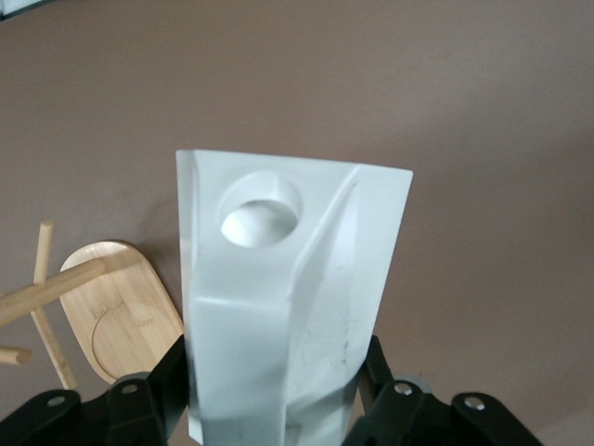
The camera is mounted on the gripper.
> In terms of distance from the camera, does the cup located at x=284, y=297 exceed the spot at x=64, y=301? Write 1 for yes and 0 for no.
0
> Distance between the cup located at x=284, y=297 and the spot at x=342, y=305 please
~37 millimetres
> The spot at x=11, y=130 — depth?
~468 millimetres
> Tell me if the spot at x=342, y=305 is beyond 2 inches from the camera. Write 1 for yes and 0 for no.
1
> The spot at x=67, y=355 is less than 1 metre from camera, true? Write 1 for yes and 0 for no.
1
